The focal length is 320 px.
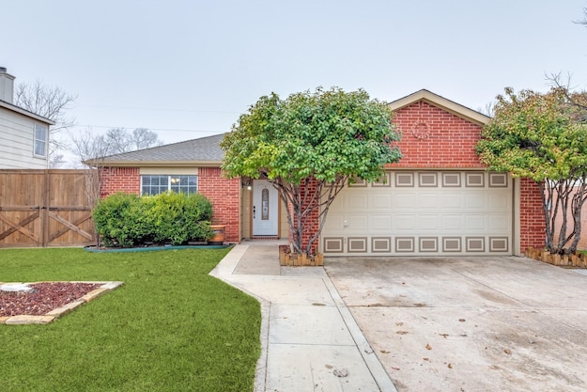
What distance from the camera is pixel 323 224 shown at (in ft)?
24.4

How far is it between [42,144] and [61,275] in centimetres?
876

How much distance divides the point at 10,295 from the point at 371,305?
491cm

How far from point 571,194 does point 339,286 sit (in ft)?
27.2

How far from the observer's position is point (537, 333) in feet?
11.5

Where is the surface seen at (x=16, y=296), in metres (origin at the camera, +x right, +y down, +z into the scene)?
(-3.73, 1.35, 4.33)

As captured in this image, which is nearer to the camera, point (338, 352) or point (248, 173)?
point (338, 352)

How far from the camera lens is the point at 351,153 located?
600cm

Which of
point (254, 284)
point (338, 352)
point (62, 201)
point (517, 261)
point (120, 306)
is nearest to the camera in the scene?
point (338, 352)

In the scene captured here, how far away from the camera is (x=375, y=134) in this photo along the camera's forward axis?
245 inches

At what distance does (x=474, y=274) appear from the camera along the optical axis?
6.30m

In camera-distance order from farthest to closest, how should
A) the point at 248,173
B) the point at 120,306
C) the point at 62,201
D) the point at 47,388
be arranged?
the point at 62,201 → the point at 248,173 → the point at 120,306 → the point at 47,388

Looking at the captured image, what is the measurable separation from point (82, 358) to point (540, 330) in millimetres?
4599

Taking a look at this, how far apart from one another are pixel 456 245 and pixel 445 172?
1892 millimetres

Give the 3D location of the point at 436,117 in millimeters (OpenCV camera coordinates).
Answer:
(3529, -1952, 7983)

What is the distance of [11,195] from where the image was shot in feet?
30.5

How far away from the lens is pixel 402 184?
8.22m

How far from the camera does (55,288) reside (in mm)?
4730

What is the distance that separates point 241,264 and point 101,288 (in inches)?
107

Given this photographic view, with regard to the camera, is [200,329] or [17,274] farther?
[17,274]

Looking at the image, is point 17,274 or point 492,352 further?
point 17,274

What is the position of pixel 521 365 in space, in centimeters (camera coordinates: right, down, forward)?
(197, 146, 279)

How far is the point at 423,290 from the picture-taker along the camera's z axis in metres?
5.10
